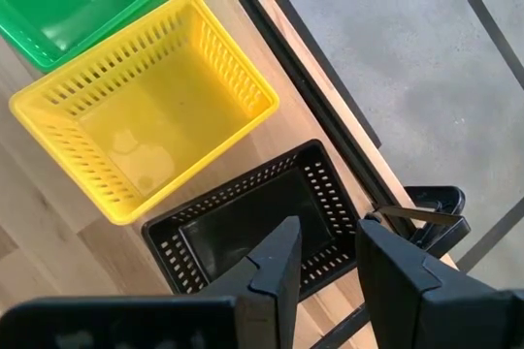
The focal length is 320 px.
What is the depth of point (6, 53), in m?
0.307
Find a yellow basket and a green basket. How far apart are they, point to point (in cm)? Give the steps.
Yellow basket: at (151, 103), depth ≈ 29.4 cm
Green basket: at (52, 28), depth ≈ 29.0 cm
Gap across the image ≈ 11.5 cm
Depth gap = 29.4 − 29.0 = 0.4 cm
Distance = √(gap across the image² + depth gap²) = √(11.5² + 0.4²) = 11.5 cm
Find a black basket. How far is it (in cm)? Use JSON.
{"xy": [213, 228], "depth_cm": 30.4}
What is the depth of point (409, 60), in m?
1.384
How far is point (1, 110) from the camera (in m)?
0.303
